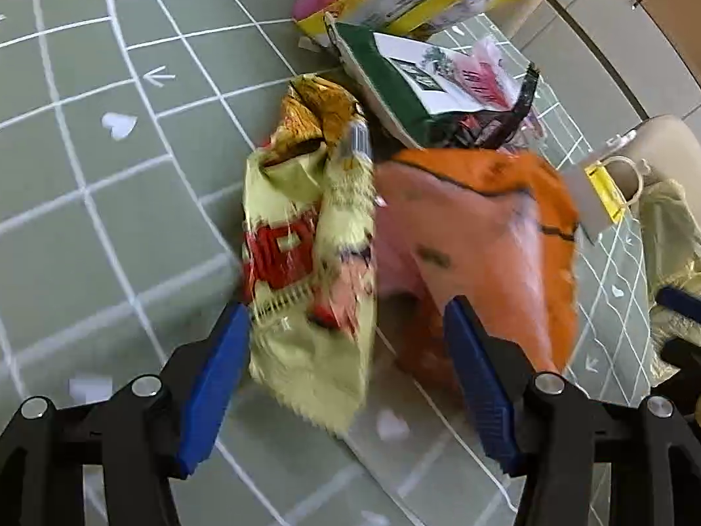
1. i need the depth for the yellow snack wrapper located at 309,183
A rough figure will do.
15 centimetres
2. Could you tell me whether the yellow snack wrapper located at 309,183 would fit into a gap 6.9 centimetres wide?
yes
